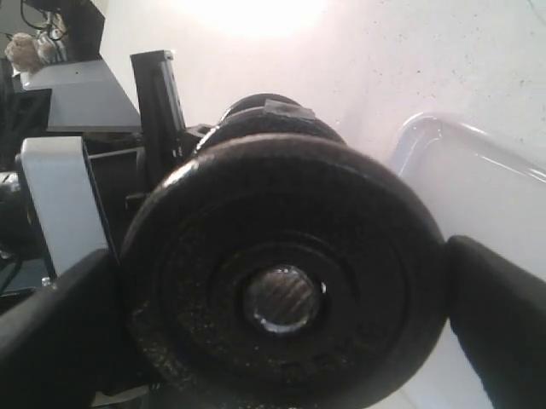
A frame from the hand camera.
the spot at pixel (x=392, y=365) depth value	10.5 cm
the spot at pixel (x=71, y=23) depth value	125.3 cm
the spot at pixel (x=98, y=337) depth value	9.5 cm
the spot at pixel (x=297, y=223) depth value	9.6 cm
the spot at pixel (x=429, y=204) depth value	29.9 cm
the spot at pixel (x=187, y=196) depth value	9.5 cm
